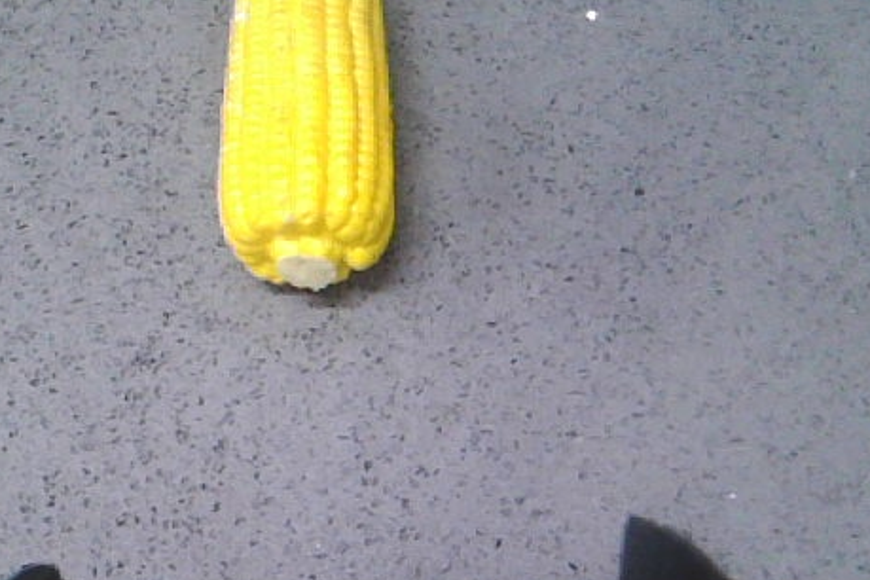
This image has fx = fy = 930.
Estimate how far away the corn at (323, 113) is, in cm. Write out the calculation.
Actual span ≈ 4.9 cm
Endpoints: (222, 113), (389, 113)
Span in the image = 389 - 222 = 167 px
Depth = focal length · actual span / span in the image = 930 · 4.9 / 167 = 27.3 cm
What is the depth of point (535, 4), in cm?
34.8
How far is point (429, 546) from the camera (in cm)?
25.2
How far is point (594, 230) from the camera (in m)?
0.30
